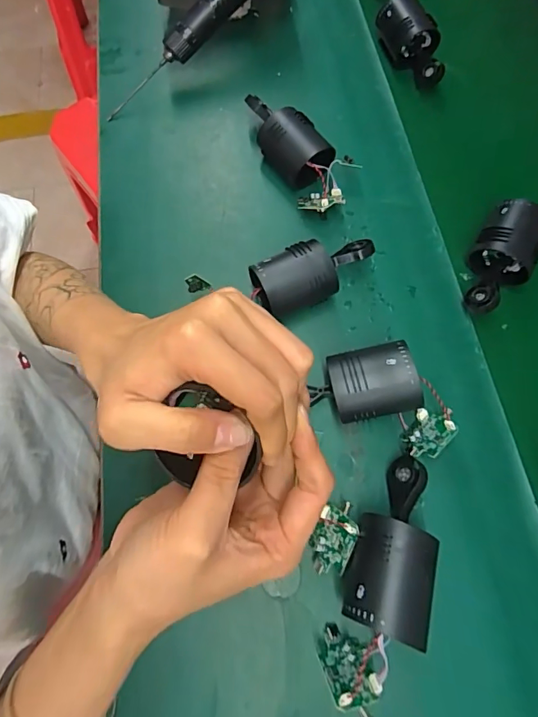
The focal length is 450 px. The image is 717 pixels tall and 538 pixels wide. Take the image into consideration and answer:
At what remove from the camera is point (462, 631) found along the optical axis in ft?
1.286

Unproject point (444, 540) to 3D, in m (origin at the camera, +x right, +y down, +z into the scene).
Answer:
(0.137, 0.129, 0.398)

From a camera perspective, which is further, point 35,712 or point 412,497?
point 412,497

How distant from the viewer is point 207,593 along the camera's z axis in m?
0.222

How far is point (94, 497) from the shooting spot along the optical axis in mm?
405

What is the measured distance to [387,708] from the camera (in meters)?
0.385

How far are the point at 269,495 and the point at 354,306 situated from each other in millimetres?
229

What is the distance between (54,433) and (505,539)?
0.352m

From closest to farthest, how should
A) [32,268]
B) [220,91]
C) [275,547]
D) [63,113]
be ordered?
1. [275,547]
2. [32,268]
3. [220,91]
4. [63,113]

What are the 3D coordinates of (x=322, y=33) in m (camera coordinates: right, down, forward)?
(0.070, -0.425, 0.494)

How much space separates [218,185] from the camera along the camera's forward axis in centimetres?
44.4

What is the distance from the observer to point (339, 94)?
471mm

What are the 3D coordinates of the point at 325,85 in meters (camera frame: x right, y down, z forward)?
(0.069, -0.337, 0.478)

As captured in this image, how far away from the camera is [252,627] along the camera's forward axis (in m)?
0.385

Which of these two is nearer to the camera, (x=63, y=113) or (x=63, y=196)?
(x=63, y=113)

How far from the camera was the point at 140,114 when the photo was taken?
0.469 m

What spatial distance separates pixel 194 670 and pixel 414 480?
21.0 cm

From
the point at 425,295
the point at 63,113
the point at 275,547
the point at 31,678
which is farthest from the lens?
the point at 63,113

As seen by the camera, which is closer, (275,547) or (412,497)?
(275,547)

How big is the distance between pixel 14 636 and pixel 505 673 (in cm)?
33.5

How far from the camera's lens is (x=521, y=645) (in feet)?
1.276

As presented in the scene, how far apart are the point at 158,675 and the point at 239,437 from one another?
10.33 inches

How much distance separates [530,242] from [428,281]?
0.097 metres
